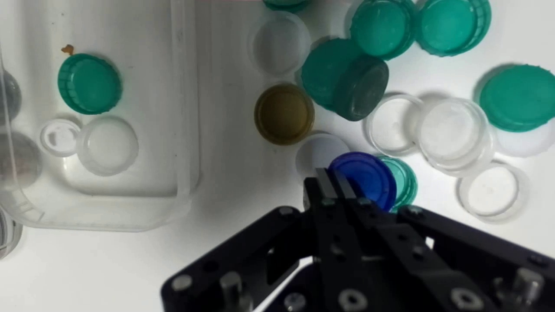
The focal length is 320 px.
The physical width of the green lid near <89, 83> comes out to 4.3 cm.
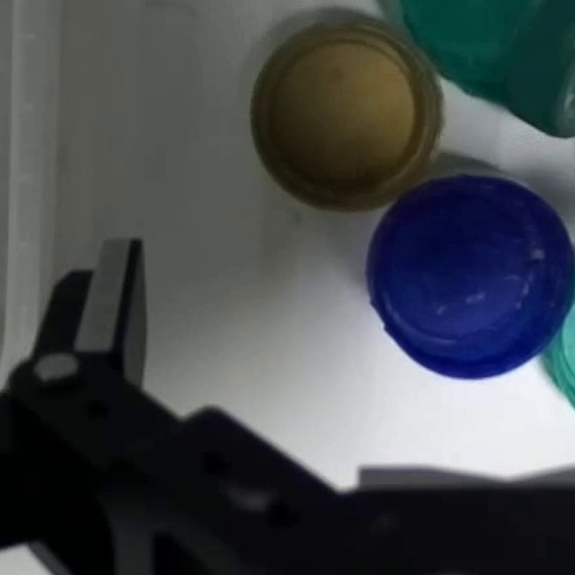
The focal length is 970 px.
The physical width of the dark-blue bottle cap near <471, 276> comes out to 4.3 cm.
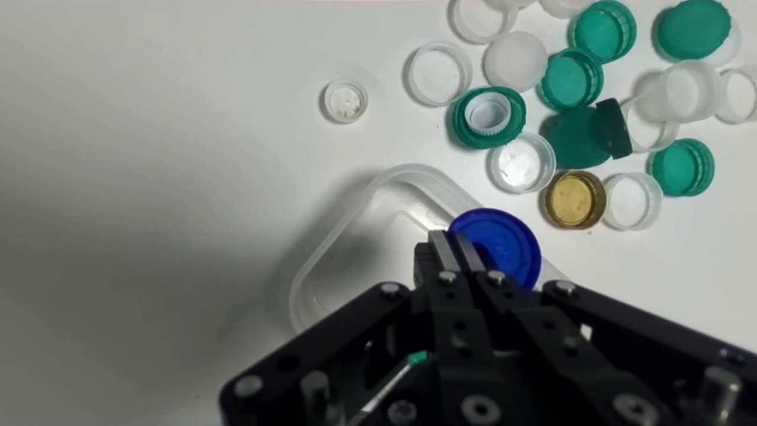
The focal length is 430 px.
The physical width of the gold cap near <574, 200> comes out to 4.1 cm.
